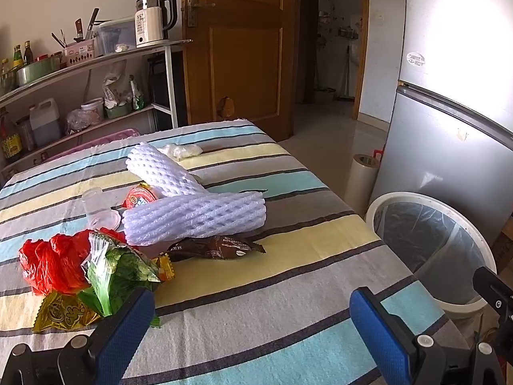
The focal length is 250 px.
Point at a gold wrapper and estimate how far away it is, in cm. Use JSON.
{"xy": [59, 312], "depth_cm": 12.7}
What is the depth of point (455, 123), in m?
0.460
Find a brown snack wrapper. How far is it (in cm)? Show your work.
Location: (215, 248)
Endpoints: (167, 249), (262, 246)
Apparent size = √((262 - 167)² + (249 - 246)²) = 95 px
Physical size ≈ 8.2 cm
Distance from the camera = focal length · physical size / apparent size = 250 · 8.2 / 95 = 21.6 cm
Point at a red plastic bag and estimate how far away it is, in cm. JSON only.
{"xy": [51, 263], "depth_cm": 13.9}
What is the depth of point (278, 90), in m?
1.440
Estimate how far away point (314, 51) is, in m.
2.416
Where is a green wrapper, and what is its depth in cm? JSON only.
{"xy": [117, 275], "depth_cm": 13.3}
